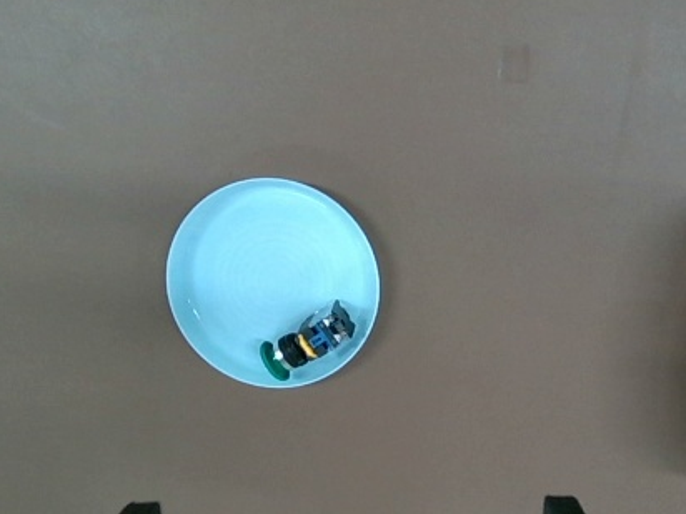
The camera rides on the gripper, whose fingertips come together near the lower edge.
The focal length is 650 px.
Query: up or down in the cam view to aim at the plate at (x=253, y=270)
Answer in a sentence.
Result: For the jaws to point directly at the plate at (x=253, y=270), the camera frame direction is up.
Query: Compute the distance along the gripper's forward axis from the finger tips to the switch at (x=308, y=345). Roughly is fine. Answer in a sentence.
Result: Along the gripper's pointing direction, the switch at (x=308, y=345) lies ahead of the fingertips by 37 cm.
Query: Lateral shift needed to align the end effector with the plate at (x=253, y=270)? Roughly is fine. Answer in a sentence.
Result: The arm's lateral step to align the jaws with the plate at (x=253, y=270) is 12 cm left.
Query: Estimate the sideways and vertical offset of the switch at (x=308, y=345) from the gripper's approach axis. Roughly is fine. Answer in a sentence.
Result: The sideways and vertical offset from the gripper's axis to the switch at (x=308, y=345) is 7 cm left and 4 cm down.
